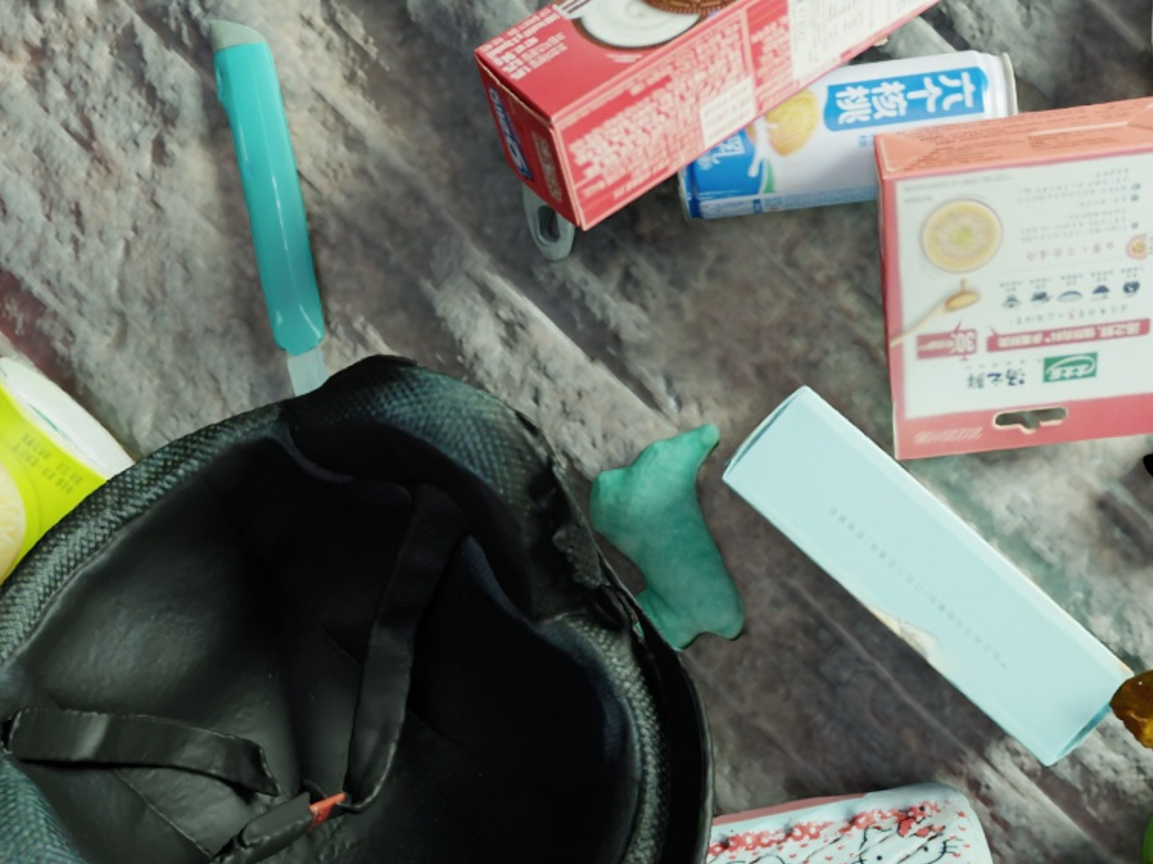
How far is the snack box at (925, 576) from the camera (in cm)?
56.8
